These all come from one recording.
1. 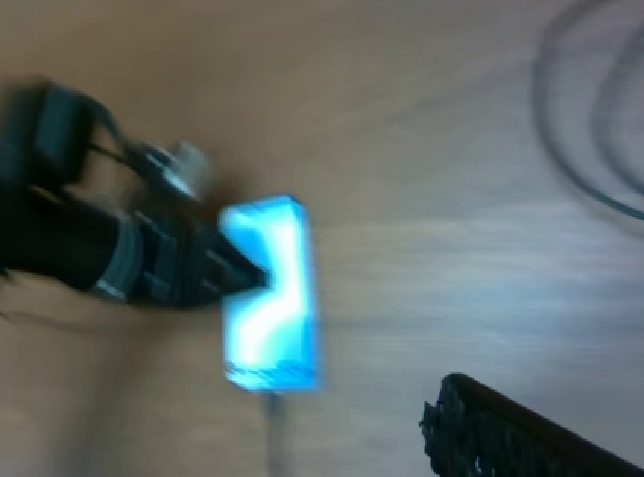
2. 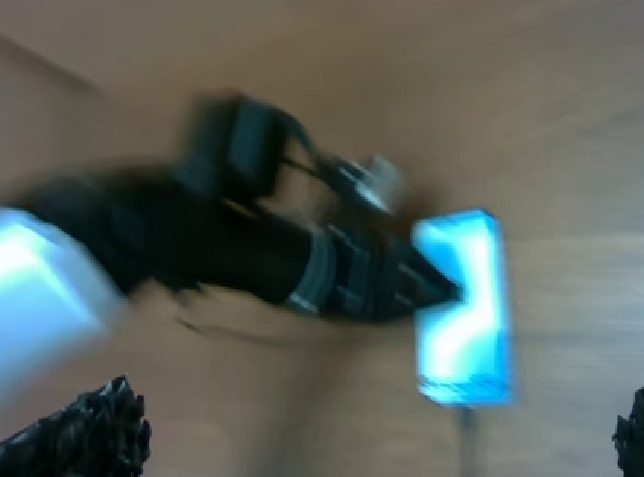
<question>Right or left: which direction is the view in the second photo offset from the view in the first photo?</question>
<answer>Left.</answer>
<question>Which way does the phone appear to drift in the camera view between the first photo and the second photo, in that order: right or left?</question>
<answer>Right.</answer>
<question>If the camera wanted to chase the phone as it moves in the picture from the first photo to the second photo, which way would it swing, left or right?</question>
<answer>Right.</answer>
